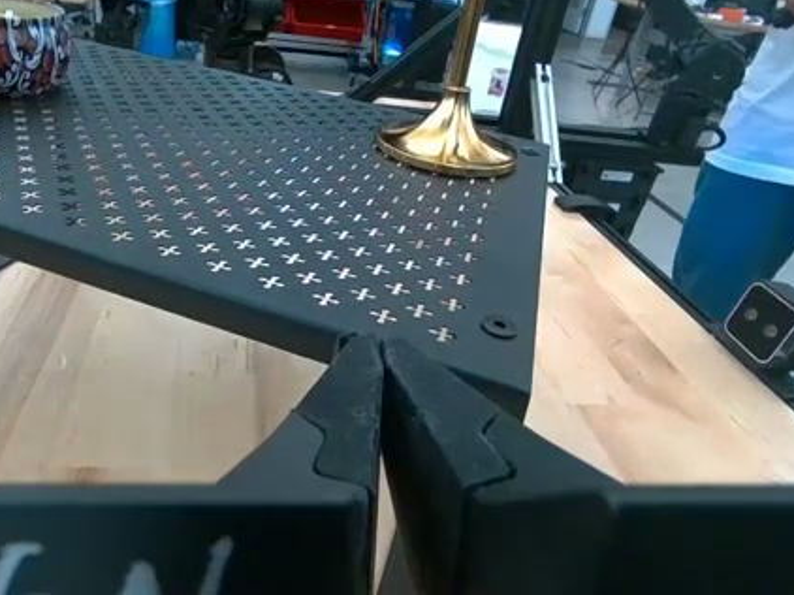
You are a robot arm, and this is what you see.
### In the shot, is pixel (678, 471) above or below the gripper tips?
Below

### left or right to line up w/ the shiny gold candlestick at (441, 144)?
Right

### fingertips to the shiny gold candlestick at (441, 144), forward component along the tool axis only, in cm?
16.1 cm

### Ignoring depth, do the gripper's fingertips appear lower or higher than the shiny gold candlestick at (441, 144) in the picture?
Lower

